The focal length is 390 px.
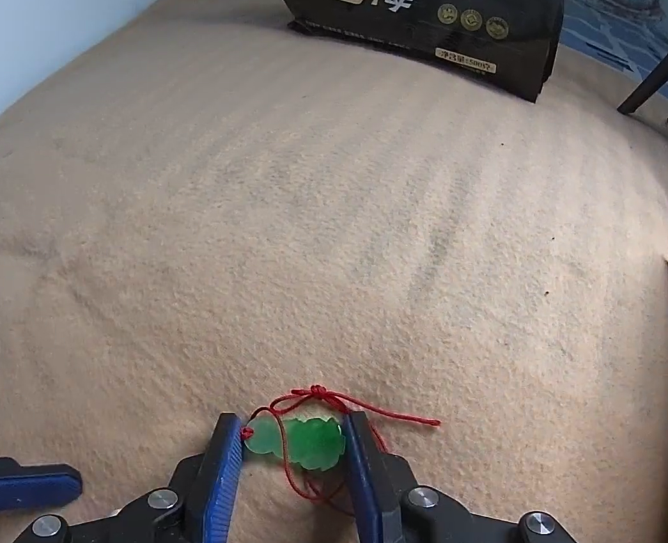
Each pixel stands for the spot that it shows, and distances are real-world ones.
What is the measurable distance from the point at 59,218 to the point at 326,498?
0.189m

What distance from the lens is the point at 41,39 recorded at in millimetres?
295

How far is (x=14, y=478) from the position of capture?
0.251ft

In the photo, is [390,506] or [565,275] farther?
[565,275]

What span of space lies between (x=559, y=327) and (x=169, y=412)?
143mm

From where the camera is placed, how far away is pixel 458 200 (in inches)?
6.68

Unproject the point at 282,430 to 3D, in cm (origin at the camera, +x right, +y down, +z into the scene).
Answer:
(-1.5, 4.7, 10.8)

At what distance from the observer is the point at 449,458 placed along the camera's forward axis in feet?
0.343

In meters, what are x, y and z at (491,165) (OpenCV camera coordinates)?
(0.081, -0.056, 0.187)

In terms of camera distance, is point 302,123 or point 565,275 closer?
point 565,275

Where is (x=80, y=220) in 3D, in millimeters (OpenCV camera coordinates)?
(-128, -30, 170)

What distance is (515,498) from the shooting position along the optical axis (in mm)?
96

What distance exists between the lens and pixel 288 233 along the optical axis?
0.519 ft

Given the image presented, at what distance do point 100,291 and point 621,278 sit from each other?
0.230 metres

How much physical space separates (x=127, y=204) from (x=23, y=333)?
8.1 cm

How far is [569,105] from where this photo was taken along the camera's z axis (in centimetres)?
24.2

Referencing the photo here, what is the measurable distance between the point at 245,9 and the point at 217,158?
0.978ft

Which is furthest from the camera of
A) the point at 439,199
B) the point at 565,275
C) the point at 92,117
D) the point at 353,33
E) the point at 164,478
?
the point at 353,33

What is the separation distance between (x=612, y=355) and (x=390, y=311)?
9.3 centimetres

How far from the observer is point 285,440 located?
107mm

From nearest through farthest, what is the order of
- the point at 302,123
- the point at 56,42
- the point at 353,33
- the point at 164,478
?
the point at 164,478 → the point at 302,123 → the point at 353,33 → the point at 56,42

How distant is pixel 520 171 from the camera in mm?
185

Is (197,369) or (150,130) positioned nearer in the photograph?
(197,369)
